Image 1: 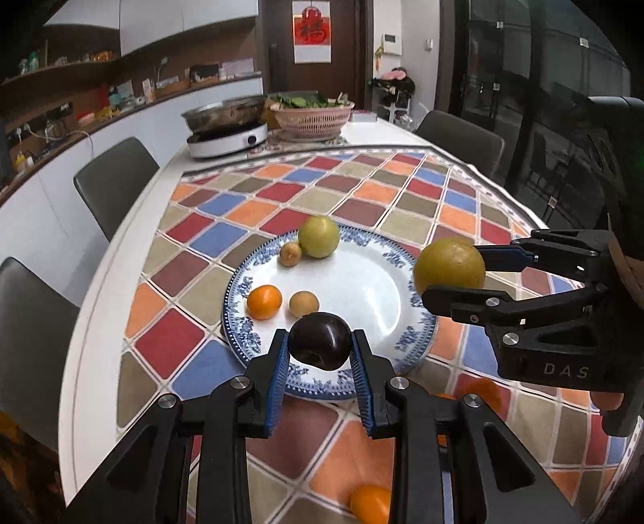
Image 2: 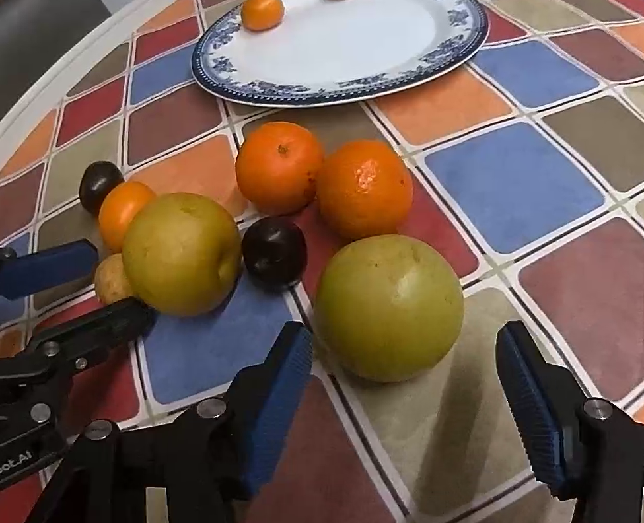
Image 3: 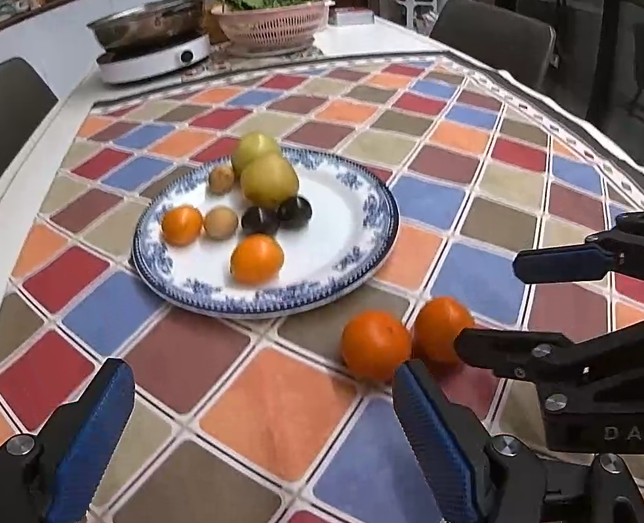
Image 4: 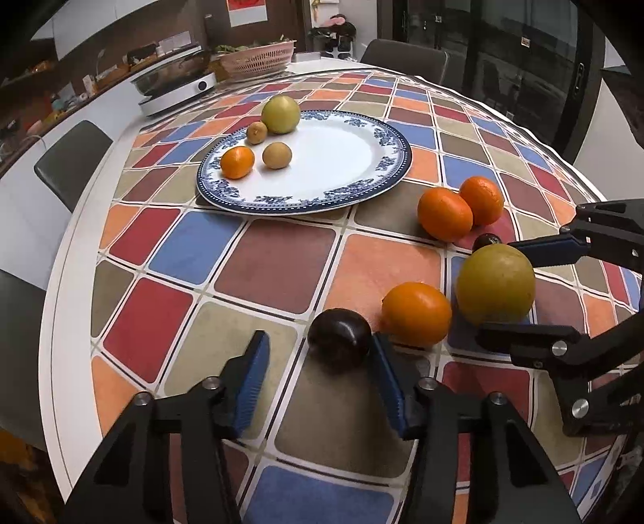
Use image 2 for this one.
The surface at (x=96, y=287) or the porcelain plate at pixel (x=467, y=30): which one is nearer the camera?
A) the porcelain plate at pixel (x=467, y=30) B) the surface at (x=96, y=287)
B) the surface at (x=96, y=287)
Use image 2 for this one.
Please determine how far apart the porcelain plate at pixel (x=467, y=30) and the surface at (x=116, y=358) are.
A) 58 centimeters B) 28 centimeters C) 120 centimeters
B) 28 centimeters
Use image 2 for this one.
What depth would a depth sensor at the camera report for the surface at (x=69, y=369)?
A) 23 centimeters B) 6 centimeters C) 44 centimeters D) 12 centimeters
D) 12 centimeters
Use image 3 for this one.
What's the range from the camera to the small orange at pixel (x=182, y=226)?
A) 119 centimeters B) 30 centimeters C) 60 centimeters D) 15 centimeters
B) 30 centimeters
